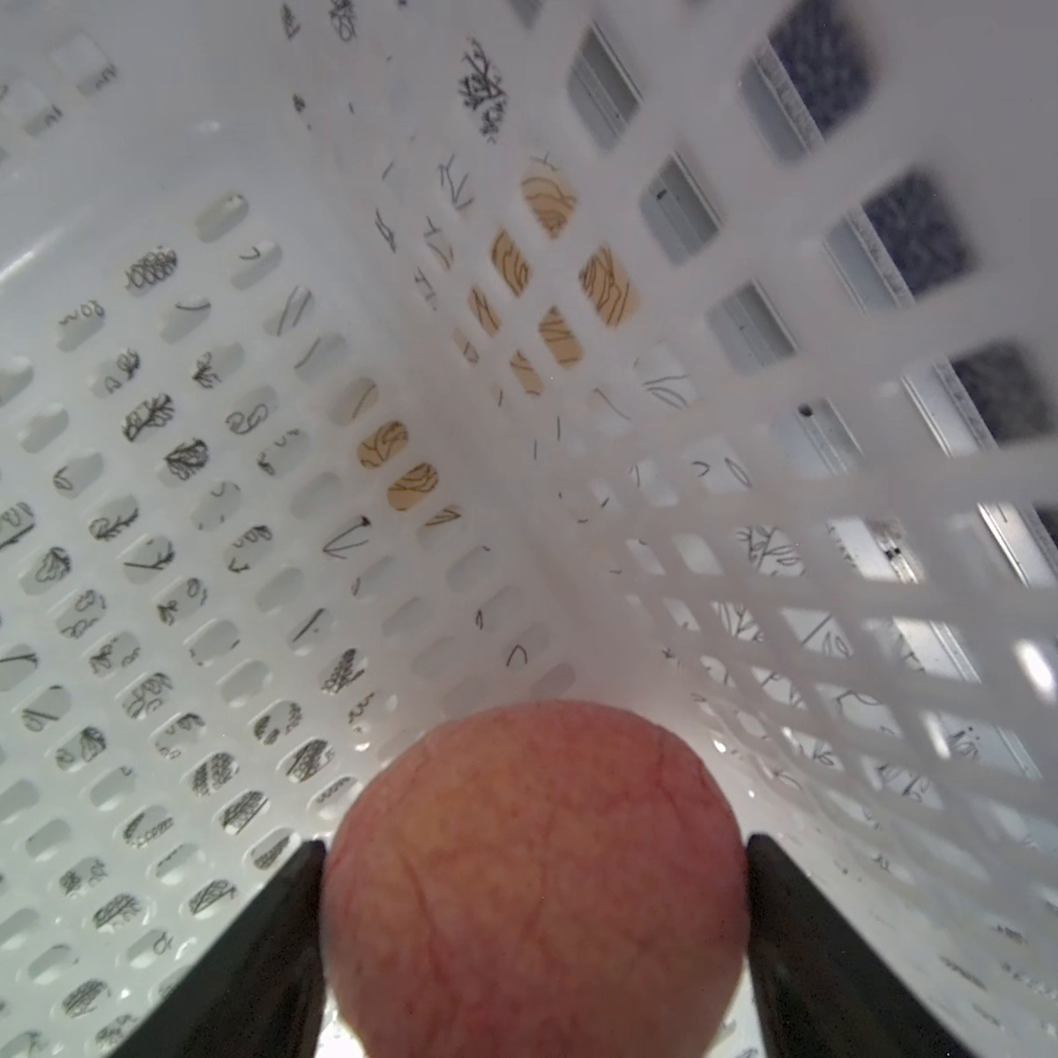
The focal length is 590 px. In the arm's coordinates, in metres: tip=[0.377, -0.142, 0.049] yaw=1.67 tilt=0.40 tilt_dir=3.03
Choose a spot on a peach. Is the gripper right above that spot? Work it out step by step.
Peach: at (537, 897)
Spot straight below the gripper: (532, 871)
Gap right in the image ≈ -0.001 m
Gap up in the image ≈ 0.008 m (measured parallel to the ground, though from here the point appears below the landing spot)
Image right, in the arm's axes = (cos(yaw), sin(yaw)) = (cos(1.67), sin(1.67)) = (-0.099, 0.995)
Image up, in the arm's axes = (-sin(yaw), cos(yaw)) = (-0.995, -0.099)
Move = gap right × image right + gap up × image up = -0.001 × (-0.099, 0.995) + 0.008 × (-0.995, -0.099) = (-0.008, -0.002) m
New position = tip + move = (0.377, -0.142) + (-0.008, -0.002) = (0.369, -0.144) m
Distance to move = √((-0.008)² + (-0.002)²) = 0.008 m
Lined up (within 0.02 m)? 0.008 < 0.02, so yes
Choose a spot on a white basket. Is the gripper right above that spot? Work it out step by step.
White basket: at (41, 459)
Spot straight below the gripper: (532, 871)
Gap right in the image ≈ -0.090 m
Gap up in the image ≈ 0.061 m
Image right, in the arm's axes = (cos(yaw), sin(yaw)) = (cos(1.67), sin(1.67)) = (-0.099, 0.995)
Image up, in the arm's axes = (-sin(yaw), cos(yaw)) = (-0.995, -0.099)
Move = gap right × image right + gap up × image up = -0.090 × (-0.099, 0.995) + 0.061 × (-0.995, -0.099) = (-0.052, -0.096) m
New position = tip + move = (0.377, -0.142) + (-0.052, -0.096) = (0.325, -0.238) m
Distance to move = √((-0.052)² + (-0.096)²) = 0.109 m
Lined up (within 0.02 m)? 0.109 ≥ 0.02, so no
